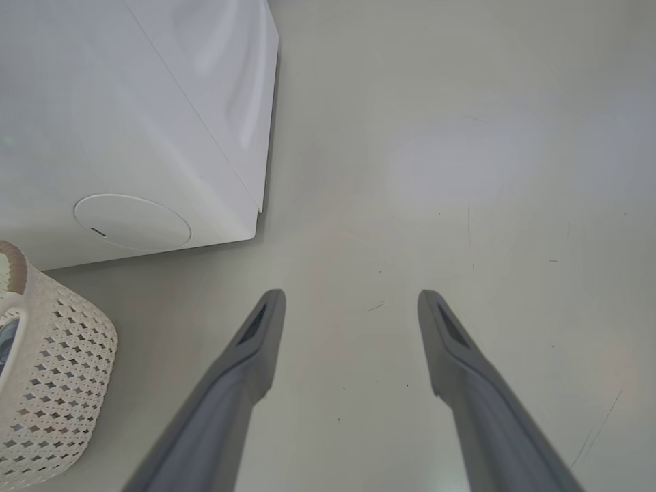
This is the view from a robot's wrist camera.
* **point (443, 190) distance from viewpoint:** 37 centimetres
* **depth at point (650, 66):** 39 centimetres
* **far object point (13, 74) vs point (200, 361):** point (200, 361)
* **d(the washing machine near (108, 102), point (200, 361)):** 24 centimetres
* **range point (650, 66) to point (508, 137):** 21 centimetres
